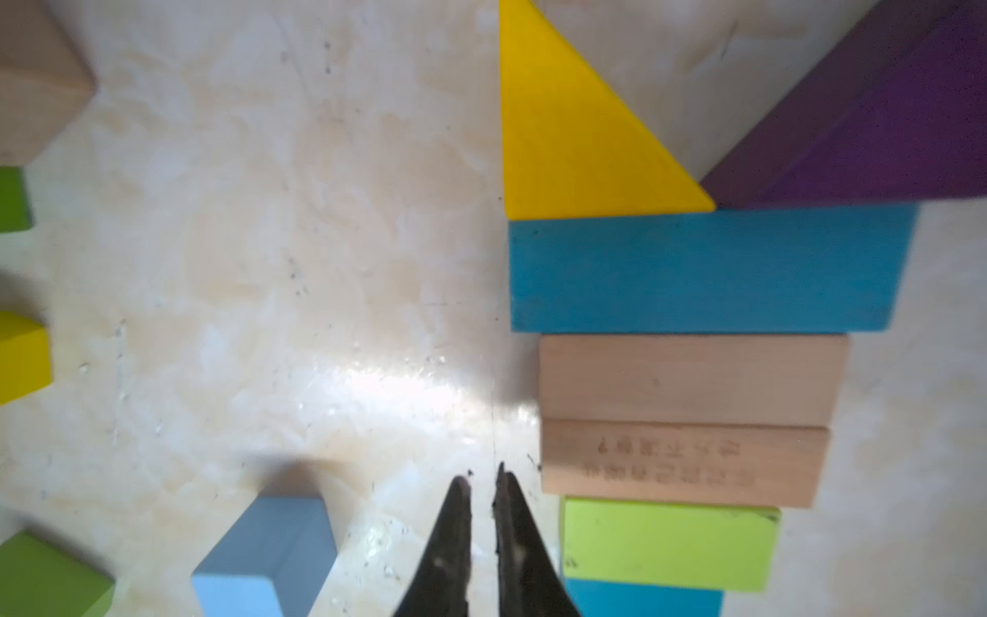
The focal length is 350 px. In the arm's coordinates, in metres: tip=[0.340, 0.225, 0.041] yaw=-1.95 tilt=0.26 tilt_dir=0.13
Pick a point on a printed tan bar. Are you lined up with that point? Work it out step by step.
Printed tan bar: at (678, 463)
Where the gripper would land: (495, 436)
Gap right in the picture ≈ 0.054 m
Gap up in the picture ≈ 0.007 m, ignoring height (the point only appears below the landing spot because of the viewpoint)
Picture right, in the arm's axes = (cos(yaw), sin(yaw)) = (cos(-1.95), sin(-1.95)) = (-0.370, -0.929)
Picture up, in the arm's axes = (-sin(yaw), cos(yaw)) = (0.929, -0.370)
Move = gap right × picture right + gap up × picture up = 0.054 × (-0.370, -0.929) + 0.007 × (0.929, -0.370) = (-0.013, -0.053) m
Goal = tip + move = (0.340, 0.225) + (-0.013, -0.053) = (0.327, 0.172) m
Distance to move = √((-0.013)² + (-0.053)²) = 0.055 m
Lined up (within 0.02 m)? 0.055 ≥ 0.02, so no
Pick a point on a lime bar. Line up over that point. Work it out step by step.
Lime bar: at (669, 543)
Where the gripper would land: (495, 436)
Gap right in the picture ≈ 0.056 m
Gap up in the picture ≈ -0.021 m
Picture right, in the arm's axes = (cos(yaw), sin(yaw)) = (cos(-1.95), sin(-1.95)) = (-0.370, -0.929)
Picture up, in the arm's axes = (-sin(yaw), cos(yaw)) = (0.929, -0.370)
Move = gap right × picture right + gap up × picture up = 0.056 × (-0.370, -0.929) + (-0.021) × (0.929, -0.370) = (-0.040, -0.044) m
Goal = tip + move = (0.340, 0.225) + (-0.040, -0.044) = (0.300, 0.181) m
Distance to move = √((-0.040)² + (-0.044)²) = 0.059 m
Lined up before the move (within 0.02 m)? 0.059 ≥ 0.02, so no
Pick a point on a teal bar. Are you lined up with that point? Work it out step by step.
Teal bar: at (705, 269)
Where the gripper would land: (495, 436)
Gap right in the picture ≈ 0.052 m
Gap up in the picture ≈ 0.059 m
Picture right, in the arm's axes = (cos(yaw), sin(yaw)) = (cos(-1.95), sin(-1.95)) = (-0.370, -0.929)
Picture up, in the arm's axes = (-sin(yaw), cos(yaw)) = (0.929, -0.370)
Move = gap right × picture right + gap up × picture up = 0.052 × (-0.370, -0.929) + 0.059 × (0.929, -0.370) = (0.036, -0.070) m
Goal = tip + move = (0.340, 0.225) + (0.036, -0.070) = (0.376, 0.155) m
Distance to move = √(0.036² + (-0.070)²) = 0.079 m
Lined up (within 0.02 m)? 0.079 ≥ 0.02, so no
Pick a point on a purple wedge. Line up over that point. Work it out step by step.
Purple wedge: at (881, 134)
Where the gripper would land: (495, 436)
Gap right in the picture ≈ 0.071 m
Gap up in the picture ≈ 0.084 m
Picture right, in the arm's axes = (cos(yaw), sin(yaw)) = (cos(-1.95), sin(-1.95)) = (-0.370, -0.929)
Picture up, in the arm's axes = (-sin(yaw), cos(yaw)) = (0.929, -0.370)
Move = gap right × picture right + gap up × picture up = 0.071 × (-0.370, -0.929) + 0.084 × (0.929, -0.370) = (0.052, -0.097) m
Goal = tip + move = (0.340, 0.225) + (0.052, -0.097) = (0.392, 0.128) m
Distance to move = √(0.052² + (-0.097)²) = 0.110 m
Lined up before the move (within 0.02 m)? 0.110 ≥ 0.02, so no
